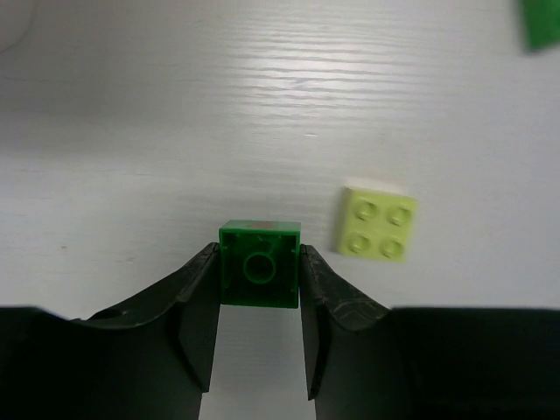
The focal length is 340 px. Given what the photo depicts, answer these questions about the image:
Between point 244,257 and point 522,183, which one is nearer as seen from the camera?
point 244,257

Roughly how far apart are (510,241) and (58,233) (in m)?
0.241

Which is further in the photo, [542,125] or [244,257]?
[542,125]

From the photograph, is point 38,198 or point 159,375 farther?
point 38,198

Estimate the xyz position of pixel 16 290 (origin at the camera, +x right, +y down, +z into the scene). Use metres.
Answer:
(-0.137, 0.041, 0.181)

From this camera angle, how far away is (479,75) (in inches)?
6.66

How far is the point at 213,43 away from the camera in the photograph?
0.533 ft

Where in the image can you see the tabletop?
(175, 106)

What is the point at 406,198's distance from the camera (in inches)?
6.31

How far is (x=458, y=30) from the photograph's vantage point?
165 mm

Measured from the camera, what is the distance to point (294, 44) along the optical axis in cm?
16.4

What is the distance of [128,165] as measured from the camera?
0.171 metres

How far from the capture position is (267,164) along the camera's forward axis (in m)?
0.174

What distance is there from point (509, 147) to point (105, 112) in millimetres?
205

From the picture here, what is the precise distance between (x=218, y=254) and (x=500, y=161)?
0.153 meters

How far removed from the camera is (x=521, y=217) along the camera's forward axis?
0.600 ft

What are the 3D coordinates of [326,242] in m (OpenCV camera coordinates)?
(0.028, 0.016, 0.182)

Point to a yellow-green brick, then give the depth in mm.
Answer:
(377, 223), 161 mm

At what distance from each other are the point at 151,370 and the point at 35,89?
0.162m
